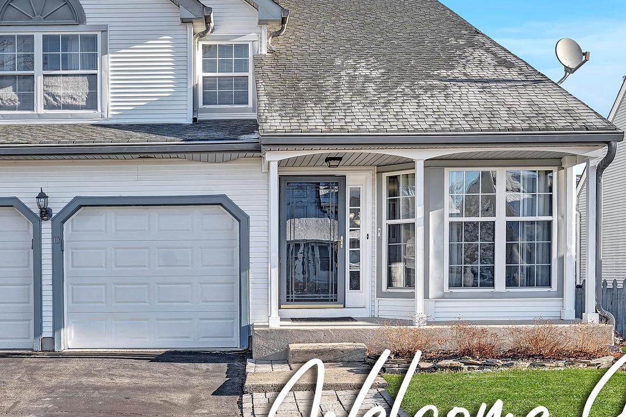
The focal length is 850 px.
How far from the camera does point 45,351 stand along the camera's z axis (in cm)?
1314

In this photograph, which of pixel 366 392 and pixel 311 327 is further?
pixel 311 327

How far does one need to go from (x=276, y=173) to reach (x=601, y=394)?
5473 mm

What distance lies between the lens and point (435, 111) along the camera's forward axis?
43.1 feet

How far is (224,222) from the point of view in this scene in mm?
13448

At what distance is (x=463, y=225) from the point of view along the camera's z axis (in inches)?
534

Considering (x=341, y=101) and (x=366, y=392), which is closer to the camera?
(x=366, y=392)

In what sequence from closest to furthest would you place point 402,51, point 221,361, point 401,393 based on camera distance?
point 401,393 → point 221,361 → point 402,51

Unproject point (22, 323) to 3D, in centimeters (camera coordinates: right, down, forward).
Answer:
(-464, 185, 1330)

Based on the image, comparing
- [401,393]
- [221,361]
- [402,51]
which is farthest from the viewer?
[402,51]

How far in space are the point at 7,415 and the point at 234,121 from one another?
6.70m

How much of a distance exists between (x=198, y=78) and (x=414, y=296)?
5104 mm

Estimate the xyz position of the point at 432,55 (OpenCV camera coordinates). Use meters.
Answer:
(2.09, -2.69, 15.00)

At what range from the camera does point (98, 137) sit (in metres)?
13.0

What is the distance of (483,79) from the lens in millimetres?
14212

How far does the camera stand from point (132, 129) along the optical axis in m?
13.5

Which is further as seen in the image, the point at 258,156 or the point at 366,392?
the point at 258,156

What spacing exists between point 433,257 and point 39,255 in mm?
6192

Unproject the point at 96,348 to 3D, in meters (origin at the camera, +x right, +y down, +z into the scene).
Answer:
(-3.48, 2.24, 13.46)

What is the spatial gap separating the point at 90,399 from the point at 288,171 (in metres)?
5.63

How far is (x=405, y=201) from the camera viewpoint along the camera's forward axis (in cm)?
1373

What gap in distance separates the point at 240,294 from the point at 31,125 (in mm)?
4406

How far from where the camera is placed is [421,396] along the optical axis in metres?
9.27
